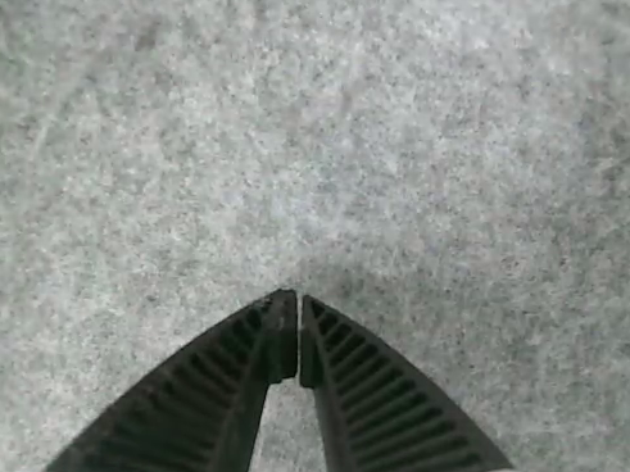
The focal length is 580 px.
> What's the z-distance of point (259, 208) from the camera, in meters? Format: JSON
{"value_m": 0.139}
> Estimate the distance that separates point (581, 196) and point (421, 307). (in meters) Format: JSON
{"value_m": 0.047}
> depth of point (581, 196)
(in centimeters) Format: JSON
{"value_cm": 13.7}
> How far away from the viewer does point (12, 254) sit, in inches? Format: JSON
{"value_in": 5.5}
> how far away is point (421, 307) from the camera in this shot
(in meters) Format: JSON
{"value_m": 0.137}
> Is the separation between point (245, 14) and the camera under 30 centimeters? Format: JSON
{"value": true}
